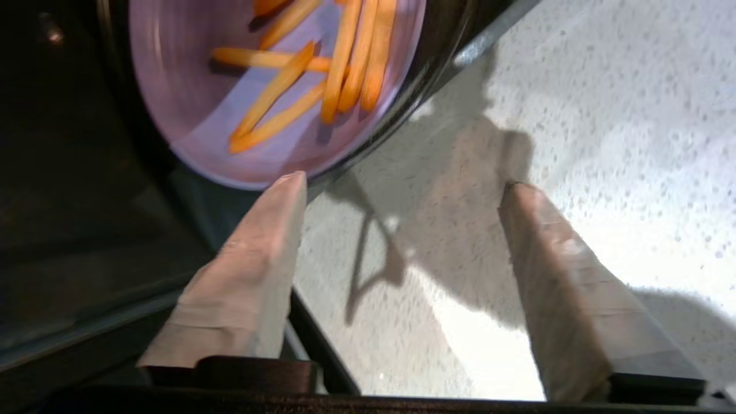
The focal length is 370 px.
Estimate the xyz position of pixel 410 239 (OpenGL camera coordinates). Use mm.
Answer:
(31, -22, -268)

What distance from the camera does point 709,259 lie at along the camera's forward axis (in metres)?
0.206

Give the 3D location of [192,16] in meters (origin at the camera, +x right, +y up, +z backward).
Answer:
(-0.114, 0.126, -0.242)

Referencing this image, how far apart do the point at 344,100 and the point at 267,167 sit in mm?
61

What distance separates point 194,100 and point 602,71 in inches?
10.05

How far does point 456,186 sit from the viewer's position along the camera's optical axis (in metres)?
0.253

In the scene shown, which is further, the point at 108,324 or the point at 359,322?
the point at 359,322

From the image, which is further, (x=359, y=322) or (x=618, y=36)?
(x=359, y=322)

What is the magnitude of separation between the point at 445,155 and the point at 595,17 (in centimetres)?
11.7

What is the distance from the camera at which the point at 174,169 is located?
10.87 inches

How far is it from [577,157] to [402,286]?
0.144 m

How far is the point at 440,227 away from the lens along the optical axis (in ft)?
0.852

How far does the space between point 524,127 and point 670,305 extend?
0.134 meters

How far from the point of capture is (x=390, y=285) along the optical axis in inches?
10.88

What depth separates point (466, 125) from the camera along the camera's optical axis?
0.813 ft

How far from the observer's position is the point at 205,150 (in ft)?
0.771

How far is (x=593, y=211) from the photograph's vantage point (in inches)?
8.85

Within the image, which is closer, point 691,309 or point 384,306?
point 691,309

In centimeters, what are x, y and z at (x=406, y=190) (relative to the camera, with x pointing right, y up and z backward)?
(2.8, 1.3, -26.6)

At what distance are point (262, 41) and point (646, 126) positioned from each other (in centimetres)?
23.5

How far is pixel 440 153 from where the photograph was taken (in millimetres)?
255
